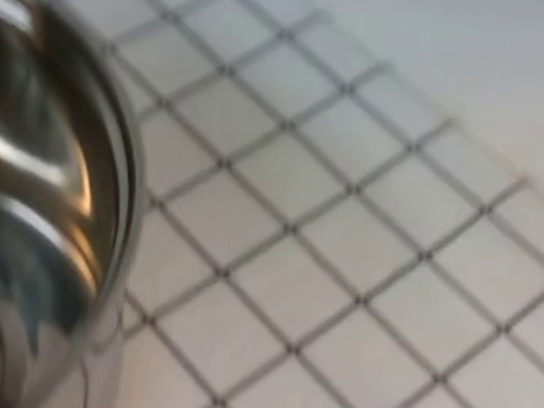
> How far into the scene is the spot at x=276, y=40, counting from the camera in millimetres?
533
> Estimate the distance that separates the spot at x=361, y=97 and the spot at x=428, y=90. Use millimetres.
35
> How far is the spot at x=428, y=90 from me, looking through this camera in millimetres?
515
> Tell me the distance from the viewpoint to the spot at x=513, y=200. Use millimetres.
484
